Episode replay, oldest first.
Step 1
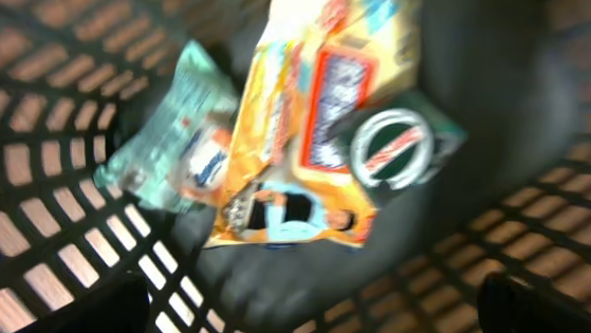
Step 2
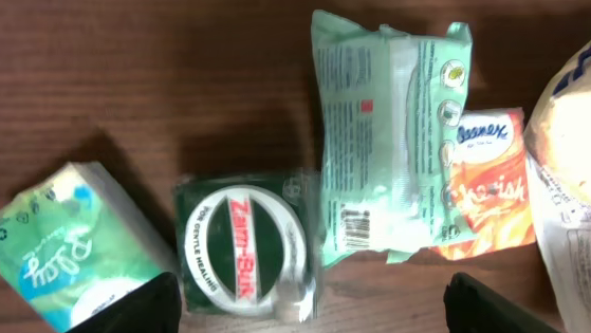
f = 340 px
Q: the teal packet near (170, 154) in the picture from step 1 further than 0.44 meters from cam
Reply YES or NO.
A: NO
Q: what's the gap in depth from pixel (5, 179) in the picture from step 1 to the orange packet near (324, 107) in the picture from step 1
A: 0.058 meters
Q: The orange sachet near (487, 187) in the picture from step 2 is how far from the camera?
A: 0.167 meters
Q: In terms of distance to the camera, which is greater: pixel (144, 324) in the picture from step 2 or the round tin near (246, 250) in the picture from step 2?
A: the round tin near (246, 250) in the picture from step 2
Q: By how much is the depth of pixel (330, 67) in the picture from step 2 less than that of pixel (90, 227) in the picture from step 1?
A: 0.061 meters
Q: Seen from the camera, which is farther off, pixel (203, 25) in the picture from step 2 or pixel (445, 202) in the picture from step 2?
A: pixel (203, 25) in the picture from step 2
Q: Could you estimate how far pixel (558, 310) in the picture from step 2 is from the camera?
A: 0.214 meters
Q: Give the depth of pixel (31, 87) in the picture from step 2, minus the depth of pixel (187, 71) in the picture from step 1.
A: -0.070 meters
